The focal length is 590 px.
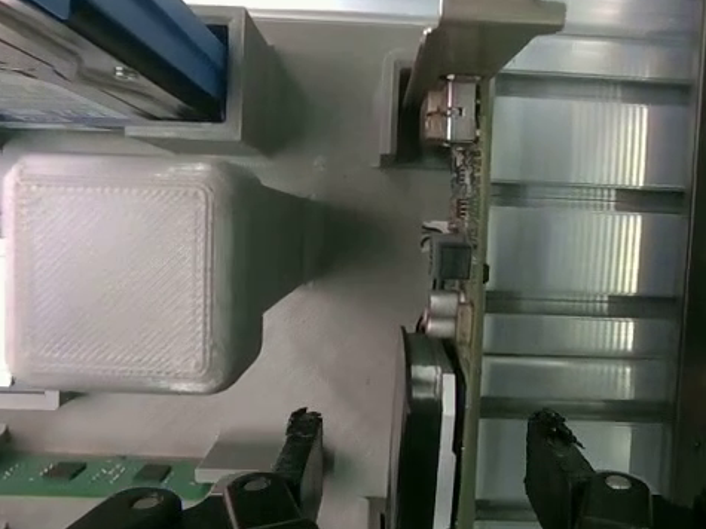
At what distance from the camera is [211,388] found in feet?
0.236

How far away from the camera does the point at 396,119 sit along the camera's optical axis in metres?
0.165

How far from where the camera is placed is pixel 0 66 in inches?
4.72

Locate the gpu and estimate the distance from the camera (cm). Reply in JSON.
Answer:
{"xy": [439, 394], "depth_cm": 13.6}

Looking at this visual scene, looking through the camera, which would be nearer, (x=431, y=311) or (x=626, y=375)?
(x=431, y=311)

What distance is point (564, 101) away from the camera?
0.674 feet

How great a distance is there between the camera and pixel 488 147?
0.129 m

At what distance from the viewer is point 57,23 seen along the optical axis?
0.307 feet

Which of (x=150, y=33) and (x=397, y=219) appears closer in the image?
(x=150, y=33)

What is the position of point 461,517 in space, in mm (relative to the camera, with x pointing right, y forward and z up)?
(27, 145, -63)

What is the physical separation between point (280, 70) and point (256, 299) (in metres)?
0.145

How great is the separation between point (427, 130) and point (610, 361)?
0.124m

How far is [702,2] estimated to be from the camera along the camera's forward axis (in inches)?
7.39

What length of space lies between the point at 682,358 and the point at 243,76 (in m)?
0.173

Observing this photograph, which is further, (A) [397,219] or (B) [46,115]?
(A) [397,219]

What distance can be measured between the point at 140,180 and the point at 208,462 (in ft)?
0.497

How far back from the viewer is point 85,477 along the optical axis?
0.664 feet

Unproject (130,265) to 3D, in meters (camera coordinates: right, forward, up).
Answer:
(-0.025, 0.069, 0.000)
